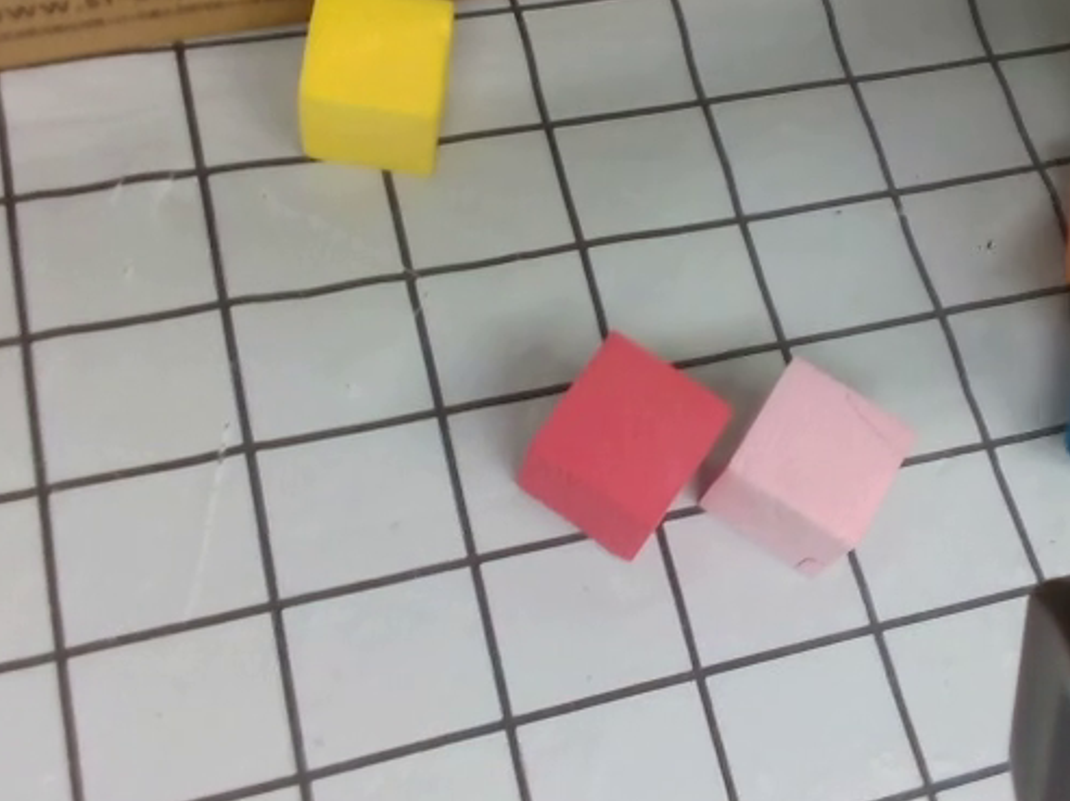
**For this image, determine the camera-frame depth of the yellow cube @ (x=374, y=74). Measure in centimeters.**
That's 33.6 cm.

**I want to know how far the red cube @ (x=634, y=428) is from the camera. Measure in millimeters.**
Roughly 309 mm.

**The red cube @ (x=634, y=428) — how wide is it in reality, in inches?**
That'd be about 1.4 in.

